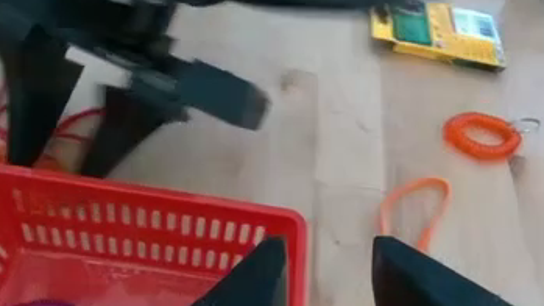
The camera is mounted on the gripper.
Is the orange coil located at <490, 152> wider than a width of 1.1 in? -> yes
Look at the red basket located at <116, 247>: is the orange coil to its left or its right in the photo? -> right
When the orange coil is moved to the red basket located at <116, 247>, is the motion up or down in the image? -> down
